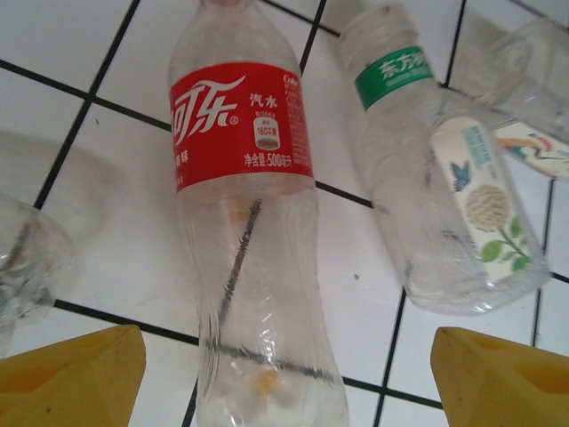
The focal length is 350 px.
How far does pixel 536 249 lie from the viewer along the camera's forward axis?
16.7 cm

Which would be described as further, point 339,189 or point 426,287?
point 339,189

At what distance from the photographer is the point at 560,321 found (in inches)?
9.25

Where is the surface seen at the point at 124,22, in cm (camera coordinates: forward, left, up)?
(19.1, 8.6, 10.6)

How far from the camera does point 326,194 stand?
0.675 feet

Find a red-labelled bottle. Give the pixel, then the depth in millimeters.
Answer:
(242,133), 132 millimeters

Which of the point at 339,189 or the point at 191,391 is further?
the point at 339,189

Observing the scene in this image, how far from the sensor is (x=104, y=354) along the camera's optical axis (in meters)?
0.076

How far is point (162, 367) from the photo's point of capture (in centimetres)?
16.9

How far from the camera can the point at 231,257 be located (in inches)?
5.24

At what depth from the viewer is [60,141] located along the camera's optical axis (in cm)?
17.3

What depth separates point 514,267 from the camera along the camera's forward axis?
160 millimetres

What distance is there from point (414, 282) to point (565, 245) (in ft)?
0.456

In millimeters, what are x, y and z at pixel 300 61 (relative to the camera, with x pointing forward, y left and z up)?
(215, -11, 94)

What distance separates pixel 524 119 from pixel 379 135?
0.086 m

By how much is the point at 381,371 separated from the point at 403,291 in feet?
0.154

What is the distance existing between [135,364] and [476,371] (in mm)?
81

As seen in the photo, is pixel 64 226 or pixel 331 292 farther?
pixel 331 292
